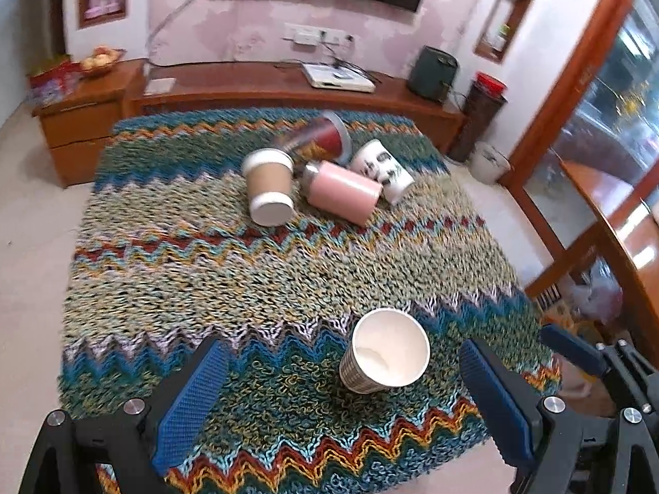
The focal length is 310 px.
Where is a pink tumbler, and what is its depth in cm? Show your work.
Pixel: (332, 189)
Edges: (302, 176), (375, 206)
Apparent size = sqrt((375 - 302)^2 + (206 - 176)^2) = 79 px
True size: about 10.3 cm
Depth = focal length * true size / apparent size = 310 * 10.3 / 79 = 40.4 cm
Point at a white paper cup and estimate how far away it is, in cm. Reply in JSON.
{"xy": [389, 349], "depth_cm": 26.6}
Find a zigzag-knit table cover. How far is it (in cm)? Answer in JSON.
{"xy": [171, 264], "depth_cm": 33.8}
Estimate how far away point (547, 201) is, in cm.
171.3
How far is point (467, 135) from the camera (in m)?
1.745
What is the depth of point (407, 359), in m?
0.261
